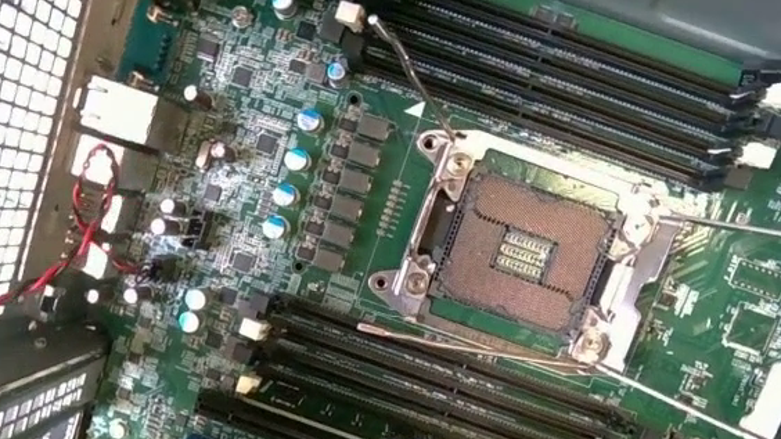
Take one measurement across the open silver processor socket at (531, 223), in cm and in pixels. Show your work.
True size ~ 6.4 cm
Opposite edges: (507, 318), (550, 152)
Size in pixels = sqrt((550 - 507)**2 + (318 - 152)**2) = 171 px
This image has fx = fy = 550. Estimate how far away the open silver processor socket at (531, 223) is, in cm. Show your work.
Depth = focal length * true size / size in pixels = 550 * 6.4 / 171 = 20.6 cm
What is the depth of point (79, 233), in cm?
20.0
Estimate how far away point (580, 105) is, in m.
0.197
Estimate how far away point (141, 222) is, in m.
0.214
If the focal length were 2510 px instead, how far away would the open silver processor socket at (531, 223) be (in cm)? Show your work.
Depth = focal length * true size / size in pixels = 2510 * 6.4 / 171 = 93.9 cm
